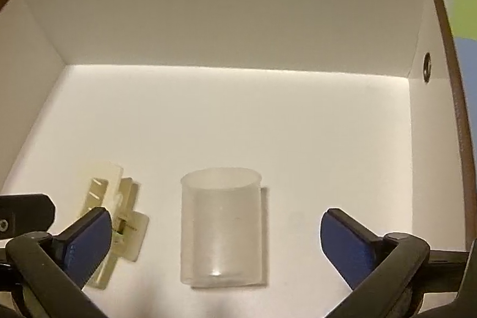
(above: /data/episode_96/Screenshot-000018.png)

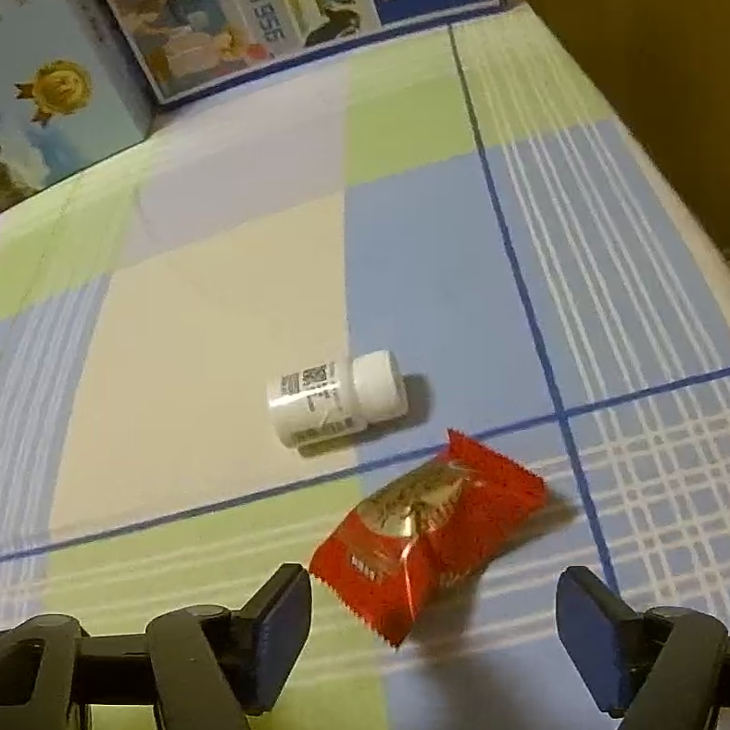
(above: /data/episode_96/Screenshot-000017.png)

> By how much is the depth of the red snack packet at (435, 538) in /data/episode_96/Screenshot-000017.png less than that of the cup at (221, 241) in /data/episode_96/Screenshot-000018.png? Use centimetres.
5.1 cm.
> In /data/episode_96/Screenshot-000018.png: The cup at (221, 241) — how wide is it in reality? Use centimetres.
5.5 cm.
